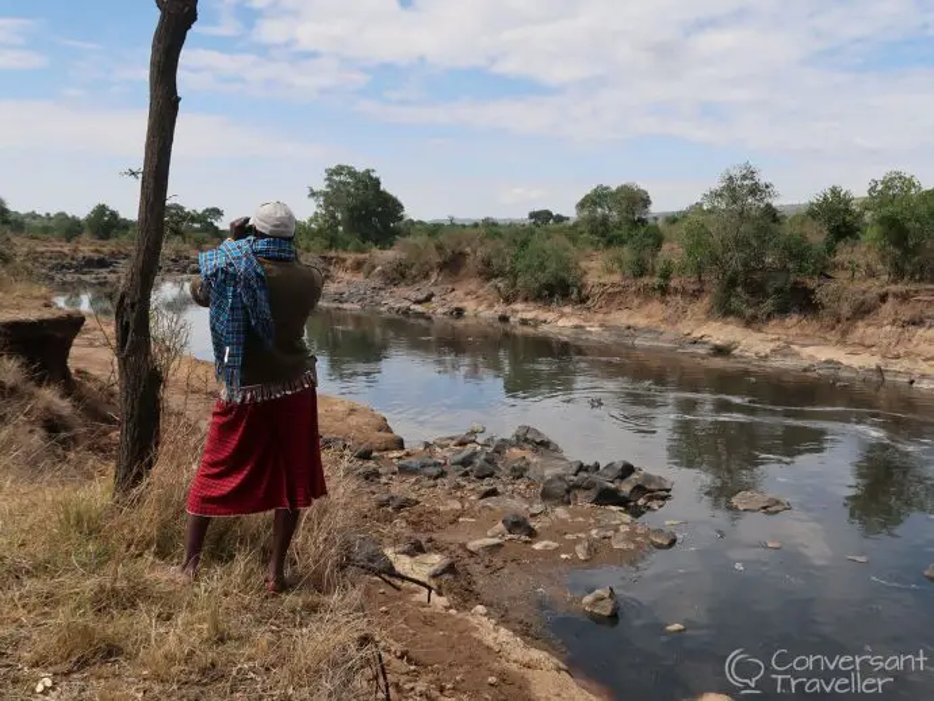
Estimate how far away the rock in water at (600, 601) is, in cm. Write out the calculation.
Edges: (581, 603), (617, 603)
Real size ~ 31.9 cm
Apparent size = 617 - 581 = 36 px
Focal length ~ 770 px
Depth = focal length * real size / apparent size = 770 * 31.9 / 36 = 682.3 cm
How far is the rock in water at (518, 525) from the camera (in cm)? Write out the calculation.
Edges: (501, 522), (534, 528)
Real size ~ 36.7 cm
Apparent size = sqrt((534 - 501)**2 + (528 - 522)**2) = 34 px
Depth = focal length * real size / apparent size = 770 * 36.7 / 34 = 831.1 cm
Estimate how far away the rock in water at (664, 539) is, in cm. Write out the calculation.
Edges: (647, 537), (677, 538)
Real size ~ 33.5 cm
Apparent size = sqrt((677 - 647)**2 + (538 - 537)**2) = 30 px
Depth = focal length * real size / apparent size = 770 * 33.5 / 30 = 859.8 cm
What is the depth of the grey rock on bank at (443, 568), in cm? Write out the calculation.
Edges: (428, 573), (455, 564)
Real size ~ 24.8 cm
Apparent size = sqrt((455 - 428)**2 + (573 - 564)**2) = 28 px
Depth = focal length * real size / apparent size = 770 * 24.8 / 28 = 682.0 cm
